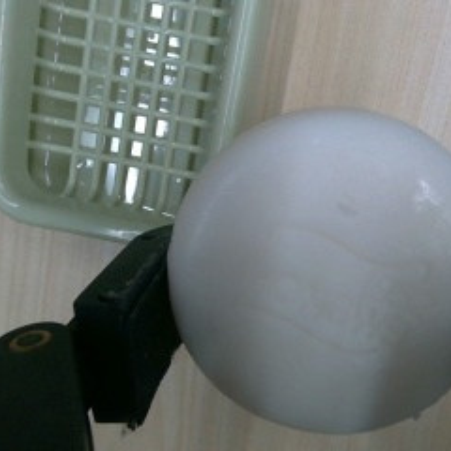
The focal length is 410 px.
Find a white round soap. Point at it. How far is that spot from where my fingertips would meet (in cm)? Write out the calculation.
Where the fingertips would meet: at (322, 252), depth ≈ 11.4 cm
White round soap: at (335, 248), depth ≈ 7.0 cm
Ahead = object depth - fingertip depth = 7.0 - 11.4 = -4.4 cm
Right of the fingertips ≈ -0.1 cm
Down from the fingertips ≈ -0.4 cm
Distance = sqrt(ahead^2 + right^2 + down^2) = sqrt((-4.4)^2 + (-0.1)^2 + (-0.4)^2) = 4.4 cm
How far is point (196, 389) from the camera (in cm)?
18.5
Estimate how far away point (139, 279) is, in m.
0.073
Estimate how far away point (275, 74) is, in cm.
16.2
